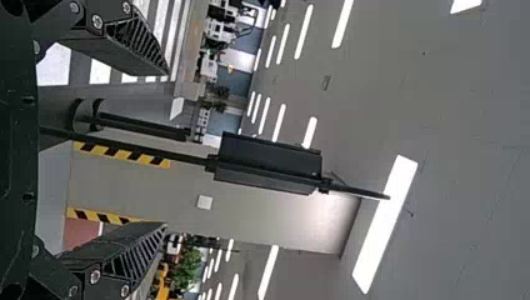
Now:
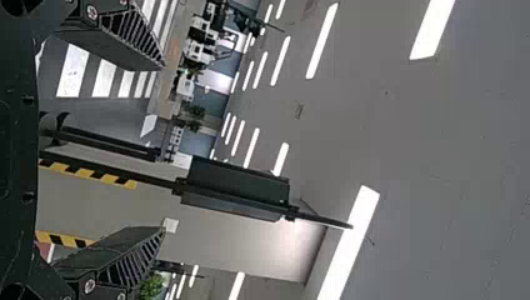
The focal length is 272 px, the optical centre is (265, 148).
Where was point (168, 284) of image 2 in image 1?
[206, 258]
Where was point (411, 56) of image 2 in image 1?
[452, 10]
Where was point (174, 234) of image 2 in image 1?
[209, 210]
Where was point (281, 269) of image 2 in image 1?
[315, 241]
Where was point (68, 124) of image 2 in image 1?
[102, 110]
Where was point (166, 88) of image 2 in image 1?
[191, 70]
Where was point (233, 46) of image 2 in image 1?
[253, 22]
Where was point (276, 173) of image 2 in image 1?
[306, 147]
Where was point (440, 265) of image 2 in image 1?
[489, 234]
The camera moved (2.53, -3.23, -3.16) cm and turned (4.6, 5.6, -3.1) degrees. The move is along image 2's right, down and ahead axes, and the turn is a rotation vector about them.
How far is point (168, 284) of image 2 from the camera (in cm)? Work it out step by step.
Same point in image 1: (206, 258)
Lens distortion: small
With the camera's turn undone = (206, 258) rotated by (-4.6, -5.6, 3.1) degrees = (168, 284)
Parallax in x = 168 - 168 = 0 px, too small to triangulate
Estimated depth ≈ 883.9 cm
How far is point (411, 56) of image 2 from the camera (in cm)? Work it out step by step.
Same point in image 1: (452, 10)
Lens distortion: small
With the camera's turn undone = (452, 10) rotated by (-4.6, -5.6, 3.1) degrees = (416, 52)
Parallax in x = 416 - 411 = 5 px, too small to triangulate
Estimated depth ≈ 229.3 cm
